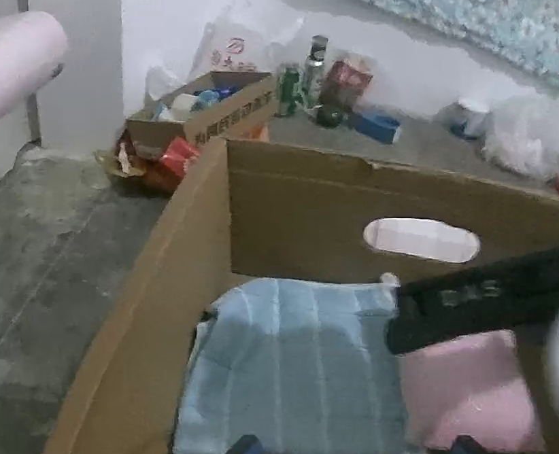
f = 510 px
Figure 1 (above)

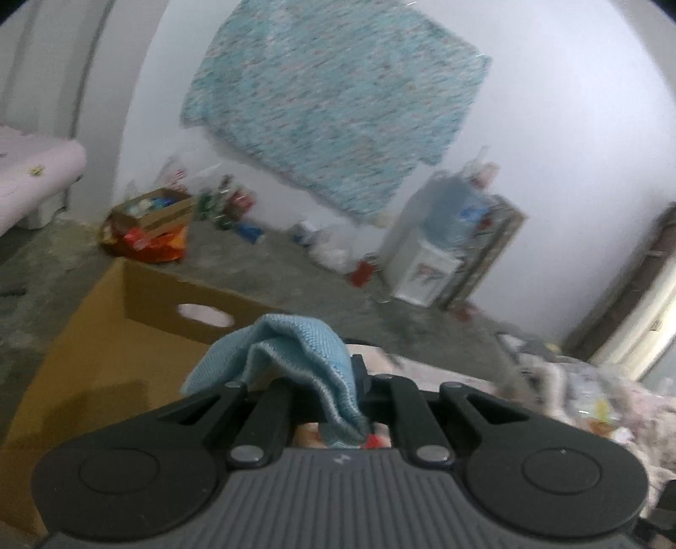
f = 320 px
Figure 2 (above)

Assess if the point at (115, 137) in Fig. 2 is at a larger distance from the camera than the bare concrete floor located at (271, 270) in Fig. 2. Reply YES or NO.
NO
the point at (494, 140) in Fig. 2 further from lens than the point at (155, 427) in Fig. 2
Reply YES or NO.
YES
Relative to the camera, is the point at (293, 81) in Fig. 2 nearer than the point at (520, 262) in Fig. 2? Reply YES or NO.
YES
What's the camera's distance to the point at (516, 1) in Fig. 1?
Approx. 1.36 m
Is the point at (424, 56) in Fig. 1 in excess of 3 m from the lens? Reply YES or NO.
NO
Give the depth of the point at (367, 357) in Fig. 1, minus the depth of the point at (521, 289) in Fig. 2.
-1.82 m
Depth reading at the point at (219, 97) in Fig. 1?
Approx. 1.21 m
